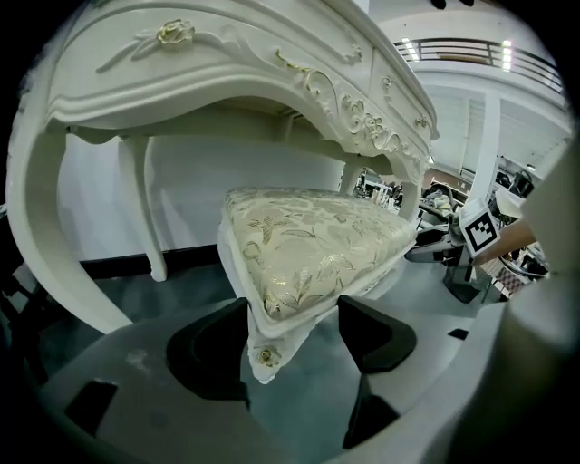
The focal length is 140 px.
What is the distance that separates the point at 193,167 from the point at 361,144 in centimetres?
49.9

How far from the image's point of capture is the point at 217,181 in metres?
0.45

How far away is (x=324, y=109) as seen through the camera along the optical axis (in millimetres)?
123

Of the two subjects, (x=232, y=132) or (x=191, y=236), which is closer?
(x=232, y=132)

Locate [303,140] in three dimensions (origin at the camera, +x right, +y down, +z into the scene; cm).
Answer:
(3.8, -35.1, 46.4)

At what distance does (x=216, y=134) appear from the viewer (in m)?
0.32

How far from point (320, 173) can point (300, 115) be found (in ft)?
1.23

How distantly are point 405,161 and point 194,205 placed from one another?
0.68 metres

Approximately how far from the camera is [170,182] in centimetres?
36.4

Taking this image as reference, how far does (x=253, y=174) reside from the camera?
0.51 meters

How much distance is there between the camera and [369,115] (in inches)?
6.00

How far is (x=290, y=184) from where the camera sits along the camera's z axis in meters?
0.61

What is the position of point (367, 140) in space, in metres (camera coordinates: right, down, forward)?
(0.117, -0.144, 0.176)

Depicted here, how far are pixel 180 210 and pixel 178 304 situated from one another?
0.35 metres

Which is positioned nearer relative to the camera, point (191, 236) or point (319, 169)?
point (191, 236)

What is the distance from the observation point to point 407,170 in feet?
0.90

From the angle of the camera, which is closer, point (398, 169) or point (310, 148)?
point (398, 169)

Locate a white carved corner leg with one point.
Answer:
(265,340)
